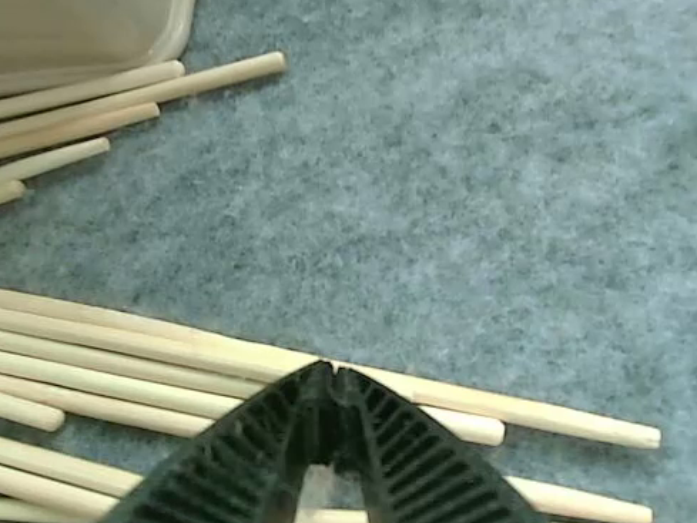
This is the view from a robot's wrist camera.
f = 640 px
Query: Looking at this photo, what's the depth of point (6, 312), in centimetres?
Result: 17.7
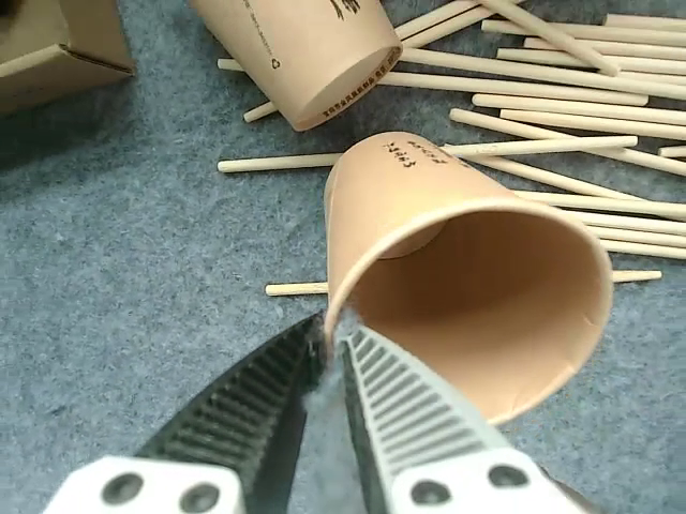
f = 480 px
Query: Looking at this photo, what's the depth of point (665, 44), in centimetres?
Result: 20.7
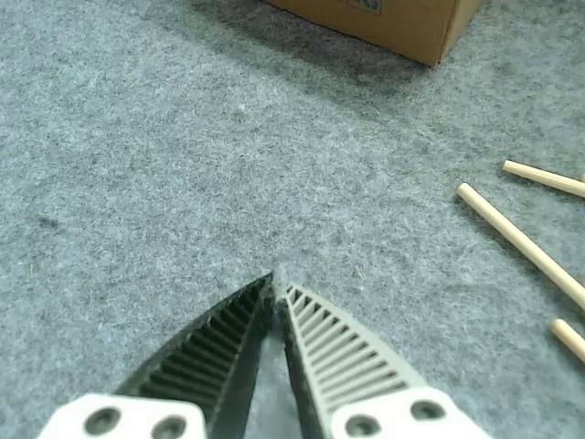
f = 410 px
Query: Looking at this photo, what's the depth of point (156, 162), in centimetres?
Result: 20.1
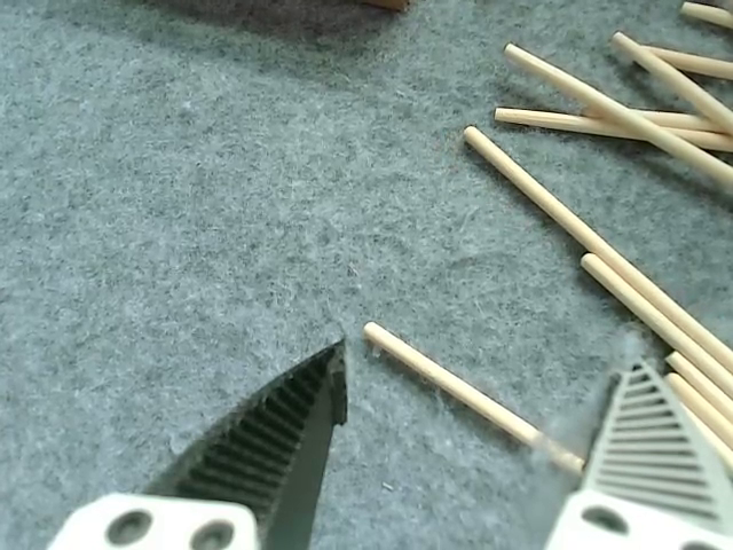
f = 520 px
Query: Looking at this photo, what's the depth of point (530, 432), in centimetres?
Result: 16.0
